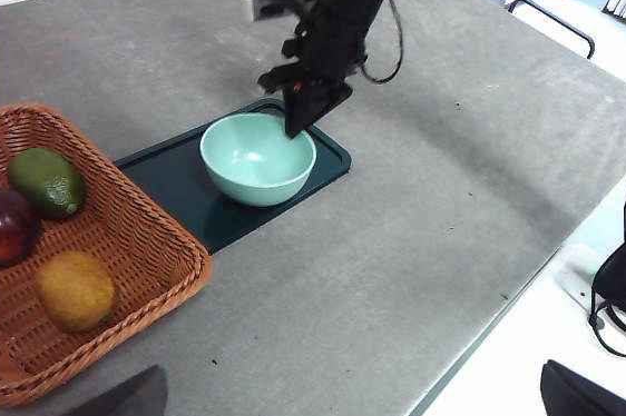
Q: Current distance from fingertips to the red apple?
A: I'd put it at 433 mm.
